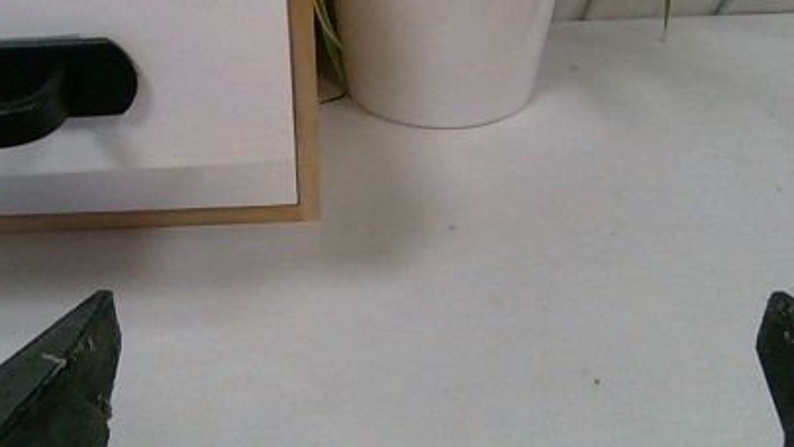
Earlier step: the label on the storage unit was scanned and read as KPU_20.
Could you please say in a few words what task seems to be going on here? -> Unclear, possibly reaching for a handle
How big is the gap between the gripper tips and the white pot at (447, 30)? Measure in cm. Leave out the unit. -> 40.0
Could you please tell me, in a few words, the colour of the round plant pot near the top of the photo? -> White or off-white
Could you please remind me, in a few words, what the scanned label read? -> KPU_20
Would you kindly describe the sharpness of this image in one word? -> Soft
